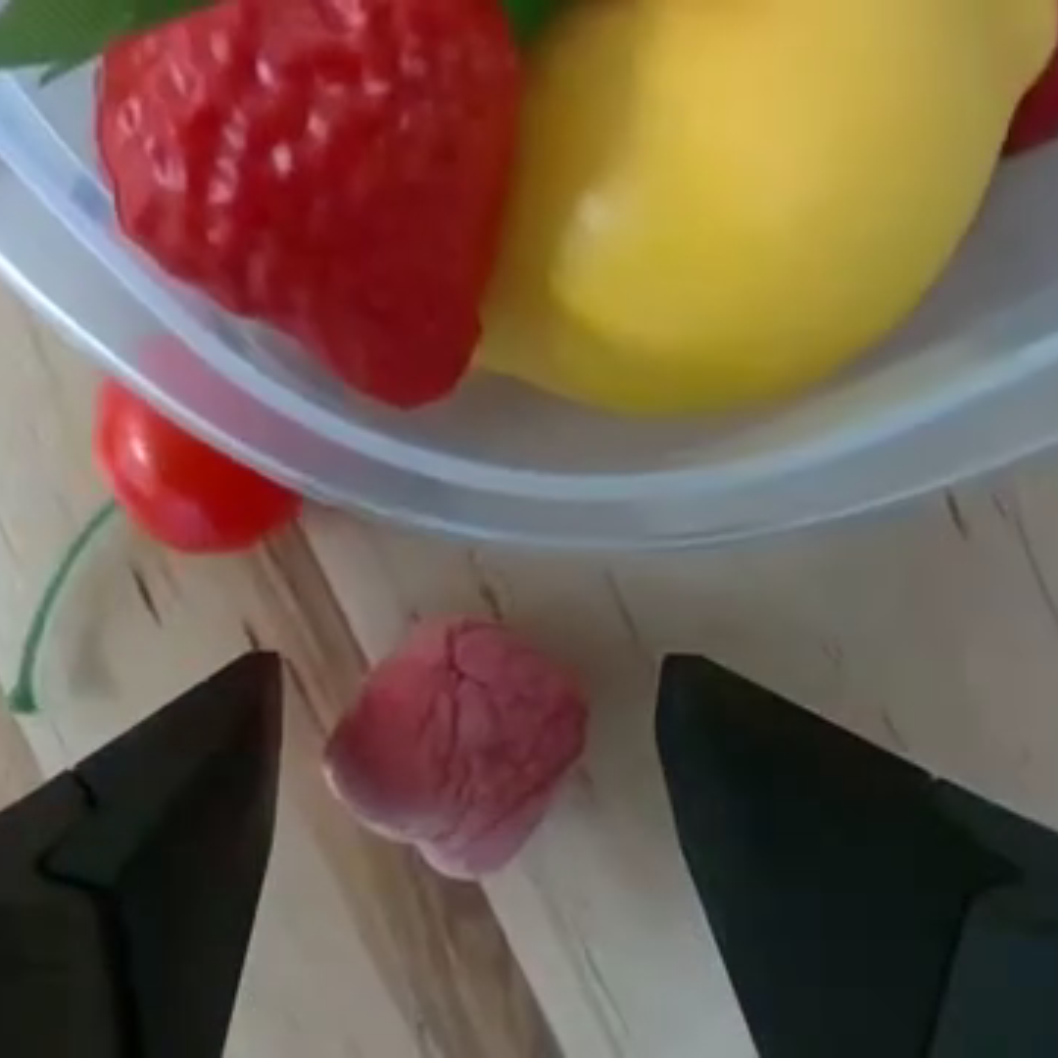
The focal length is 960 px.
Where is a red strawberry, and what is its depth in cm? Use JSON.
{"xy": [301, 116], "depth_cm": 6.3}
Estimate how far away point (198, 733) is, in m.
0.081
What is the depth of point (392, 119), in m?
0.065
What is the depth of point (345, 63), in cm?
6.3
